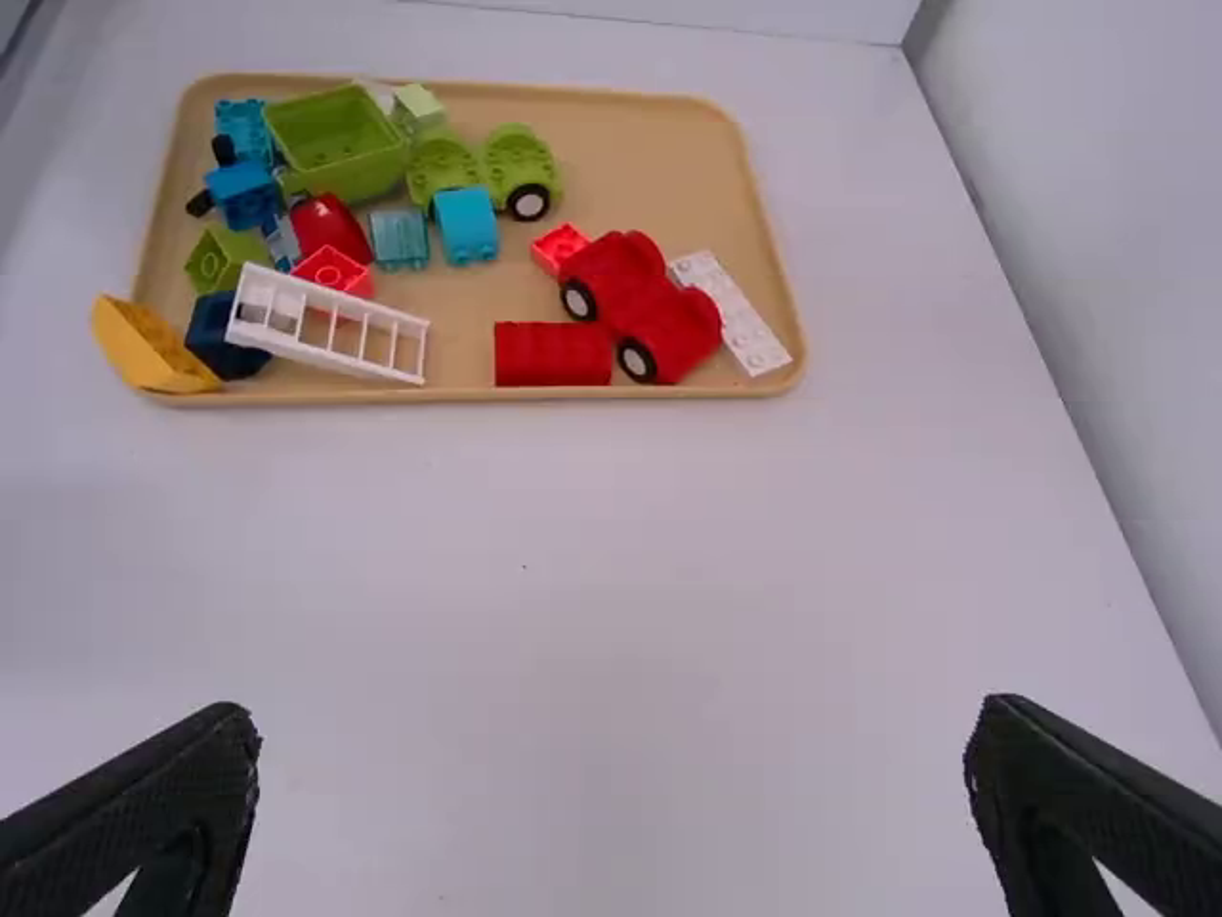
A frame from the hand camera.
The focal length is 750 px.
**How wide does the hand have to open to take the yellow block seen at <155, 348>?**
Approximately 1.3 in.

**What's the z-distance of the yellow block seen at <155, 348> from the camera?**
Close to 14.0 in.

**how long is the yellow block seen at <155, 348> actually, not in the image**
Roughly 2.5 in.

